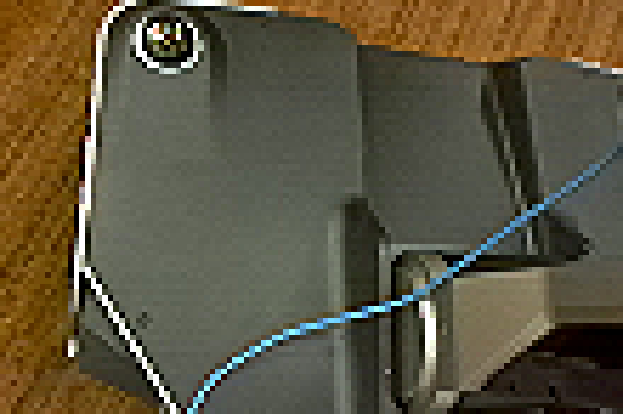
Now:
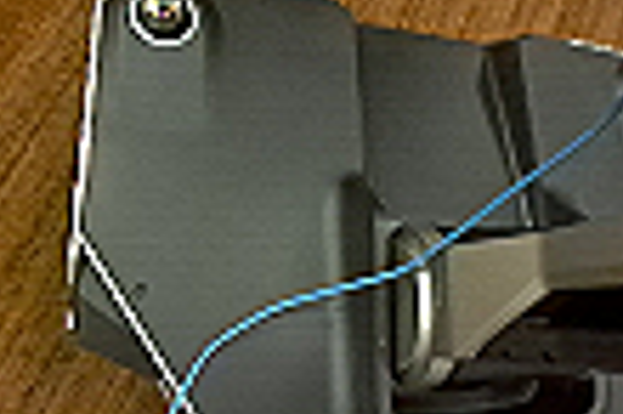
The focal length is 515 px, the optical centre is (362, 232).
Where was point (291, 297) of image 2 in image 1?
[296, 326]
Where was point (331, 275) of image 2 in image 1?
[335, 302]
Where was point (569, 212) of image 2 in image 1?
[571, 234]
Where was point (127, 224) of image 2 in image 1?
[131, 251]
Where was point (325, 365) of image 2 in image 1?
[329, 393]
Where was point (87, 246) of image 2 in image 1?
[93, 280]
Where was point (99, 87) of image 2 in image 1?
[104, 116]
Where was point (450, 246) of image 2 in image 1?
[456, 276]
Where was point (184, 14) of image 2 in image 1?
[187, 41]
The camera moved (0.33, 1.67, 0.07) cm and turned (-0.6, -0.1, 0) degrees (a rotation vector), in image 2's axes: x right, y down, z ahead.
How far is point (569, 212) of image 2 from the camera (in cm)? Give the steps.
Match in image 1: (571, 234)
Lens distortion: small
With the camera's turn undone = (571, 234) rotated by (0.6, 0.1, 0) degrees = (572, 229)
Parallax in y = 229 - 212 = 17 px
Pixels from centre = 229 - 232 = -3 px
Depth = (focal length * move down - pixels from centre * move ahead) / parallax = (515 * 1.67 - (-3) * 0.07) / 17 = (860.05 - (-0.21)) / 17 = 860.26 / 17 = 50.6 cm
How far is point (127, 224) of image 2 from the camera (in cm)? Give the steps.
Match in image 1: (131, 251)
Lens distortion: small
With the camera's turn undone = (131, 251) rotated by (0.6, 0.1, 0) degrees = (132, 246)
Parallax in y = 246 - 224 = 22 px
Pixels from centre = 246 - 232 = 14 px
Depth = (focal length * move down - pixels from centre * move ahead) / parallax = (515 * 1.67 - 14 * 0.07) / 22 = (860.05 - 0.98) / 22 = 859.07 / 22 = 39.0 cm
